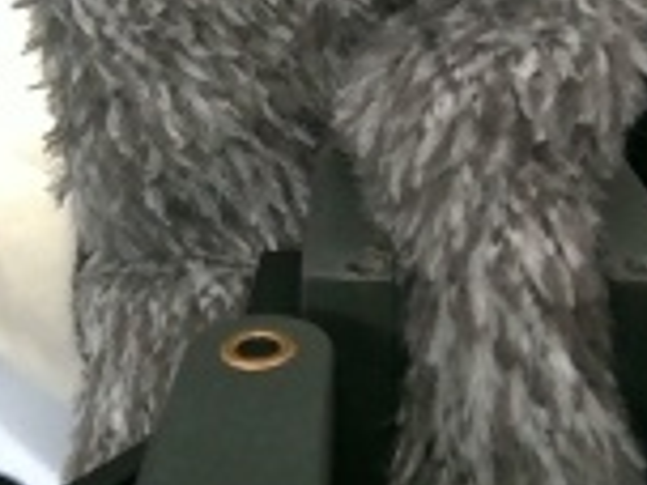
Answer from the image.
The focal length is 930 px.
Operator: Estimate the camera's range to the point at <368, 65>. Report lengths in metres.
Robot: That's 0.086m.
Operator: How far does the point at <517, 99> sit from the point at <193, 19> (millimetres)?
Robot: Around 37mm, point to point.
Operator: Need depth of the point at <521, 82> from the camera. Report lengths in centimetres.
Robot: About 7.7cm from the camera.
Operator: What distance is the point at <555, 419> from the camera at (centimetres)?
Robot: 7.3cm from the camera.
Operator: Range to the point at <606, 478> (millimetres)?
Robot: 74mm or so.
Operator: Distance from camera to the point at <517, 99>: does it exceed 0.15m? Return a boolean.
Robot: False
